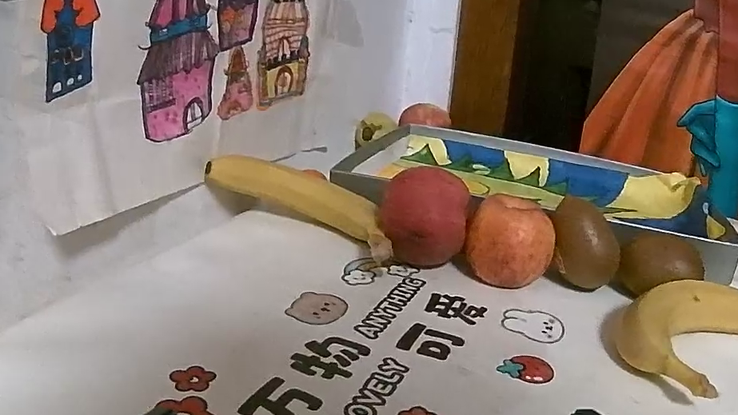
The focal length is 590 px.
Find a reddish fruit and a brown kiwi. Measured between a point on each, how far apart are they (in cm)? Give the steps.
Reddish fruit: at (423, 204), depth ~ 39.6 cm
Brown kiwi: at (588, 254), depth ~ 39.3 cm
Difference across the image ~ 12.0 cm
Depth difference = 39.6 - 39.3 = 0.3 cm
Total distance = sqrt(difference across the image**2 + depth difference**2) = sqrt(12.0**2 + 0.3**2) = 12.0 cm
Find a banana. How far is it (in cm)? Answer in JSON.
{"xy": [321, 201], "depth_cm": 45.7}
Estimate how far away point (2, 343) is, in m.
0.28
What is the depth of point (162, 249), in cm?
40.3
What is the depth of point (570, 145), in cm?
95.6
